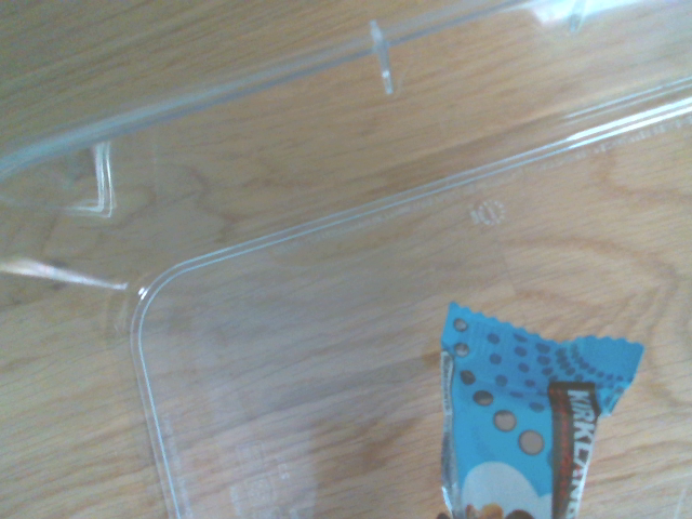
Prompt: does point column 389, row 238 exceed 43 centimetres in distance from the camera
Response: No.

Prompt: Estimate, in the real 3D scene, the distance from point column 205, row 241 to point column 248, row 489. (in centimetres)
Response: 7.8 centimetres.

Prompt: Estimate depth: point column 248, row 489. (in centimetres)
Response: 20.2 centimetres.

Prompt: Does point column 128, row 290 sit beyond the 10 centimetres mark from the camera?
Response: Yes.

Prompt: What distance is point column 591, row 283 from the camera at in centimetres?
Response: 19.6 centimetres.

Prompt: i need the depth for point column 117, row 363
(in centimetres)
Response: 21.0 centimetres.

